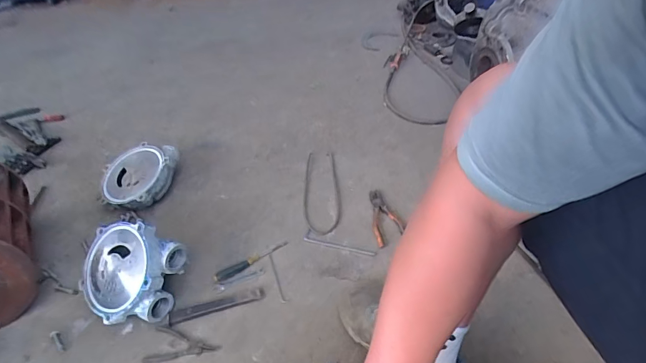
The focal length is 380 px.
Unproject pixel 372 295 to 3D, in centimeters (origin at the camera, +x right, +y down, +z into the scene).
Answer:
(9.9, 23.0, 77.7)

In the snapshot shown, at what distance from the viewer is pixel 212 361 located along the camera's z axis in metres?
0.748

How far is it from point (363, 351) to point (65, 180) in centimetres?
99.7

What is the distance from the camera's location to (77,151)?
1235 millimetres

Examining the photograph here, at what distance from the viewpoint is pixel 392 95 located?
132.0cm

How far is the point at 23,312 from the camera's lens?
0.835 m

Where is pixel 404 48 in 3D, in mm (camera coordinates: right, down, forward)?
(307, -501, 1452)

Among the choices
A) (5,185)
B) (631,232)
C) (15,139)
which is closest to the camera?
(631,232)

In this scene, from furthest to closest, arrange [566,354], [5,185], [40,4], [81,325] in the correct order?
1. [40,4]
2. [5,185]
3. [81,325]
4. [566,354]

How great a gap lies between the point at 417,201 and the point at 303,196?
30.4cm

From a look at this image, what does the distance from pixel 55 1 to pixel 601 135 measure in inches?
71.76

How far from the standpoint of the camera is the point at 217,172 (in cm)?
113.0

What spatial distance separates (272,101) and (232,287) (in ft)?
2.400

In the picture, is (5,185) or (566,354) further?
(5,185)

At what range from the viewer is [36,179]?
1142 mm

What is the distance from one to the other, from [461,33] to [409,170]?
71.3 cm

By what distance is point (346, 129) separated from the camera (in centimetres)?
121.0

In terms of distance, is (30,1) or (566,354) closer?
(566,354)

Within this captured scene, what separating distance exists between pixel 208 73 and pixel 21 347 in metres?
0.888

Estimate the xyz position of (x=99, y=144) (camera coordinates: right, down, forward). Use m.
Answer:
(-0.746, -0.124, 1.286)

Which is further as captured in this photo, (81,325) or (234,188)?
(234,188)

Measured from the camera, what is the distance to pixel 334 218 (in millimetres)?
985

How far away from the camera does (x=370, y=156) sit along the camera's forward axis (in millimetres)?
1131
